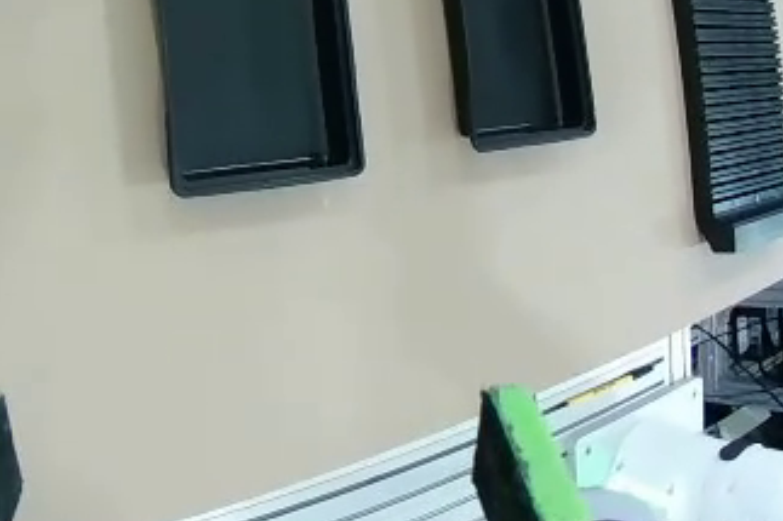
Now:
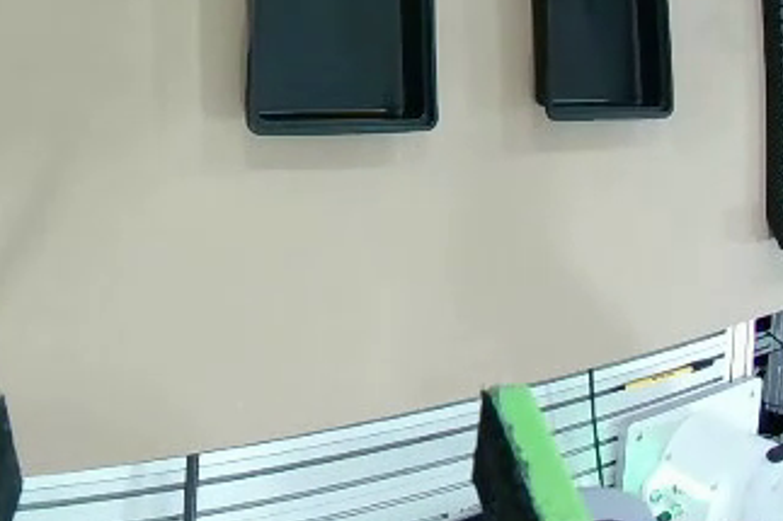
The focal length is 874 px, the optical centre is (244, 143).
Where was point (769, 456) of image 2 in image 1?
[722, 455]
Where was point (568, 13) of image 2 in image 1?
[484, 40]
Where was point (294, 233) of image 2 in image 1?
[228, 294]
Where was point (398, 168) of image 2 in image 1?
[328, 216]
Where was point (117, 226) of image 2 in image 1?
[45, 305]
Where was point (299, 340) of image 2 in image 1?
[244, 402]
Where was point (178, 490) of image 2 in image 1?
out of view
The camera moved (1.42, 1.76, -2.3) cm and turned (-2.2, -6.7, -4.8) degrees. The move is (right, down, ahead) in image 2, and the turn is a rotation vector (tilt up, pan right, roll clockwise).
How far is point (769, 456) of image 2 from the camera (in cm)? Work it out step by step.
In image 1: (722, 455)
Lens distortion: too large to triangulate
Depth ≈ 77.8 cm
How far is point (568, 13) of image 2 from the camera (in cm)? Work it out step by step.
In image 1: (484, 40)
Lens distortion: too large to triangulate
Depth ≈ 66.6 cm
